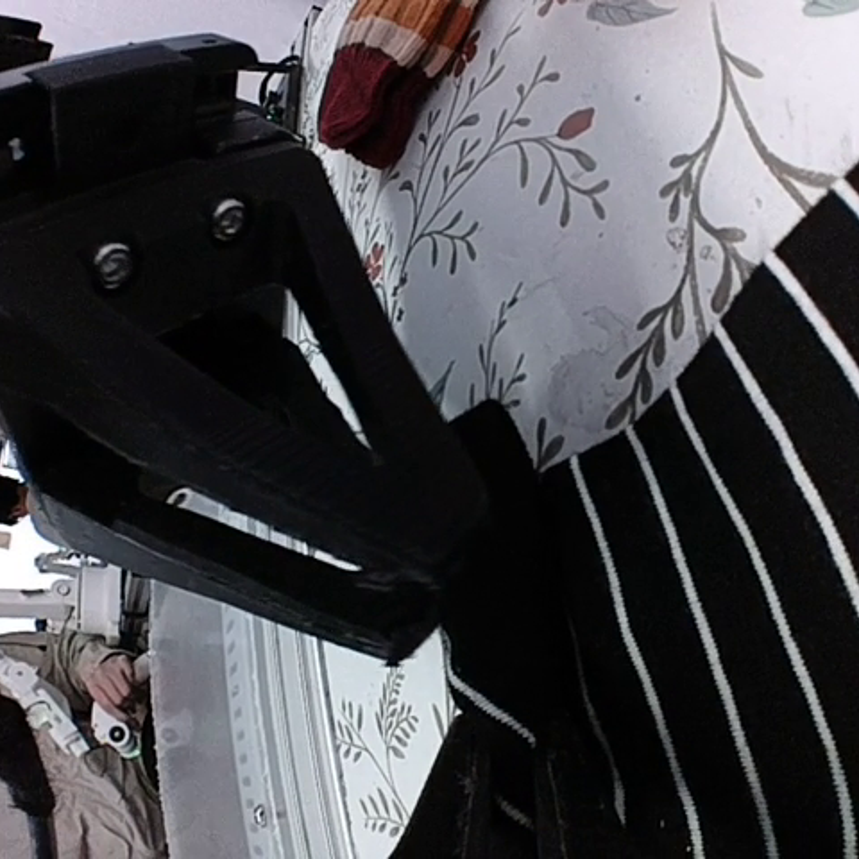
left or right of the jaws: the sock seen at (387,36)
left

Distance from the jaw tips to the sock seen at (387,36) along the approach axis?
about 16.0 centimetres

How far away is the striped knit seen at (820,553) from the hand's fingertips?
about 5.9 centimetres

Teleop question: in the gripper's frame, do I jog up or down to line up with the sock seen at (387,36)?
up

